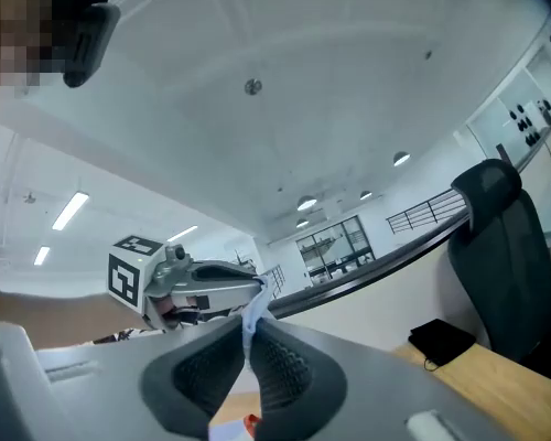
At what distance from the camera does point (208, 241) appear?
Approximately 5.22 m.
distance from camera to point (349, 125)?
Roughly 3.77 m from the viewpoint.
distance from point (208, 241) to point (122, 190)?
Approximately 3.12 m.
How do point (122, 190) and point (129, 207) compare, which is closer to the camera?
Point (122, 190) is closer to the camera.
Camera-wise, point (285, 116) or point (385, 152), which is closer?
Point (285, 116), I think.
